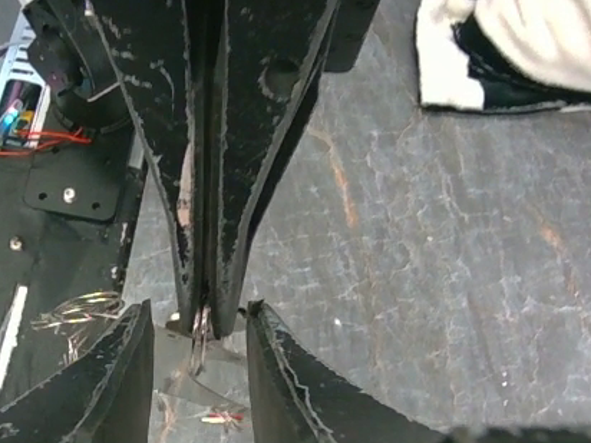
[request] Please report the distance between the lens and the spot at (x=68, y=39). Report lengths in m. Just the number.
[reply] 0.350
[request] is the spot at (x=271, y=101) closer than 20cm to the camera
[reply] yes
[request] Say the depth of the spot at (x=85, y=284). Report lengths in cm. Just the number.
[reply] 42.7
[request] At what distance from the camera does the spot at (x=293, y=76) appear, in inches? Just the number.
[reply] 4.8
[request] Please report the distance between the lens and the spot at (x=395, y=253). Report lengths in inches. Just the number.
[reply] 19.7
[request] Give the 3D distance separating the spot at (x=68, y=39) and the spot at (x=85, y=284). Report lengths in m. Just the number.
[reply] 0.171
